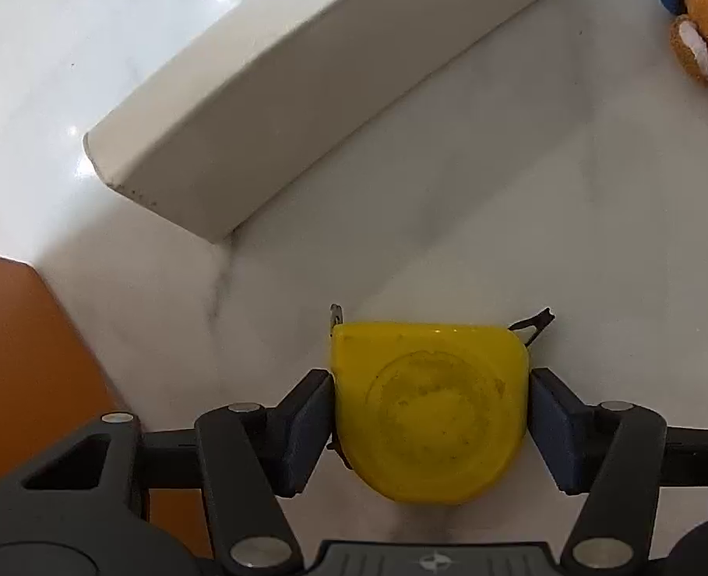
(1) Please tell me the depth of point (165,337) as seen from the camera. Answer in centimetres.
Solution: It's about 18.5 cm away.
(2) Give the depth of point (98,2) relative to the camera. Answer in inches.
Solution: Around 8.2 in.
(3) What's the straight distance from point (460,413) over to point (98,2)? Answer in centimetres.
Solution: approx 21.3 cm
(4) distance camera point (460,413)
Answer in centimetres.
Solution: Its depth is about 13.0 cm.
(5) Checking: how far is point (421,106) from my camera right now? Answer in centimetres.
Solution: Point (421,106) sits about 17.5 cm away.
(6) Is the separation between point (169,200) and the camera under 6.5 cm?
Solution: no
